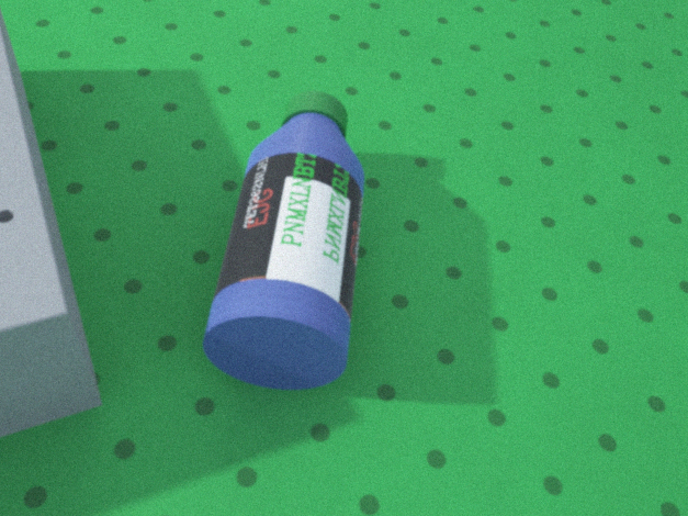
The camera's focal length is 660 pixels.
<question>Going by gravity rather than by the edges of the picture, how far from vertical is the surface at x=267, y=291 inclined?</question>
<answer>78 degrees.</answer>
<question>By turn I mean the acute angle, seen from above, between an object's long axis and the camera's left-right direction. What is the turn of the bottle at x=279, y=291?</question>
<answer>85 degrees.</answer>
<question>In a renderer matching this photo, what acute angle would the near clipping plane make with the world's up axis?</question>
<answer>52 degrees.</answer>
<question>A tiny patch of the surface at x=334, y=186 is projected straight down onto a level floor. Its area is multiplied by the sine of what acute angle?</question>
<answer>61 degrees.</answer>
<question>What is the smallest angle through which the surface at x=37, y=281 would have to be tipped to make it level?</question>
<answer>0 degrees.</answer>
